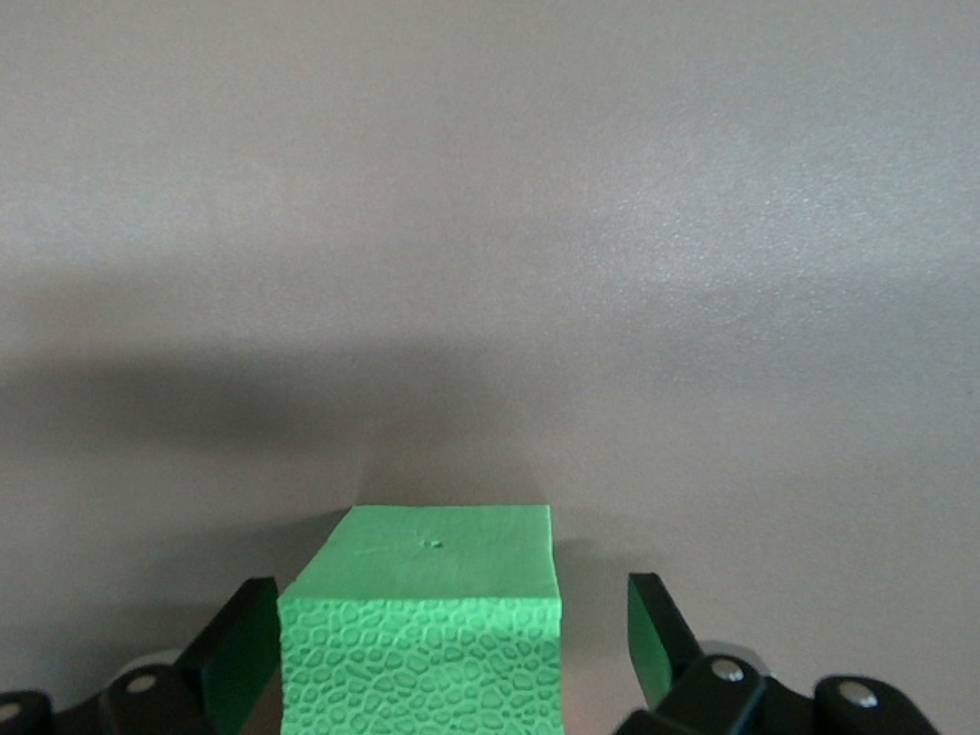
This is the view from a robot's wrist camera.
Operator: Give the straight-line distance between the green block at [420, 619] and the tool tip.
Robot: About 4.8 centimetres.
